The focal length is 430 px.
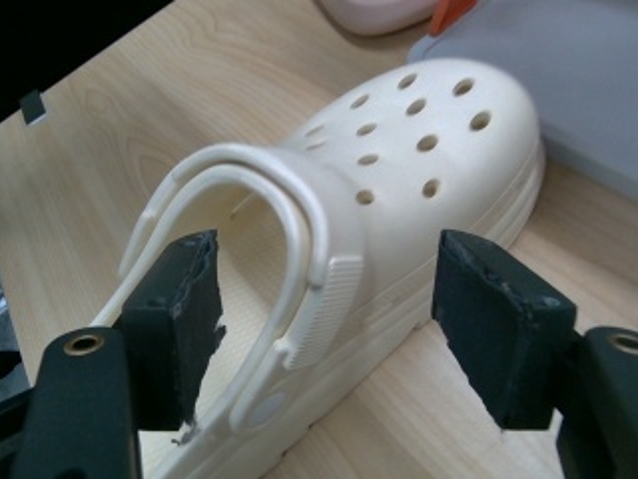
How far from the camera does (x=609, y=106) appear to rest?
0.223 m

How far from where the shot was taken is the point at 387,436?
177mm

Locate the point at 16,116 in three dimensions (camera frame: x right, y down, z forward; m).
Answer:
(-0.280, -0.114, 0.381)

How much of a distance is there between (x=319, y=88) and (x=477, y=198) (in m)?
0.169

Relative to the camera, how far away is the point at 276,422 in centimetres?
15.8

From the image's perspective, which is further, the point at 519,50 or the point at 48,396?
the point at 519,50

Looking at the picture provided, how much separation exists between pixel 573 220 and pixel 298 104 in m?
0.178

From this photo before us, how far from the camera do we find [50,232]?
29.0cm

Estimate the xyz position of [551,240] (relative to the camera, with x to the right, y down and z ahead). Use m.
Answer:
(0.106, 0.000, 0.204)

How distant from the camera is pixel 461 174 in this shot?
16.0 cm

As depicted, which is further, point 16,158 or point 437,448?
point 16,158

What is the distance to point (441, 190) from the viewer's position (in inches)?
6.20

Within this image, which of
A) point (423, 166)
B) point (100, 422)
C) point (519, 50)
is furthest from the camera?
point (519, 50)

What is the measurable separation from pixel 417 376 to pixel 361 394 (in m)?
0.025

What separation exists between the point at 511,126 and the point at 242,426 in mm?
146

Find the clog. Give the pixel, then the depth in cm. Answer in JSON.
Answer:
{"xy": [429, 140], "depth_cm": 17.0}

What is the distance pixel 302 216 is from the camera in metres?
0.126

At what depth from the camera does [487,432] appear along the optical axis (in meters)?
0.170
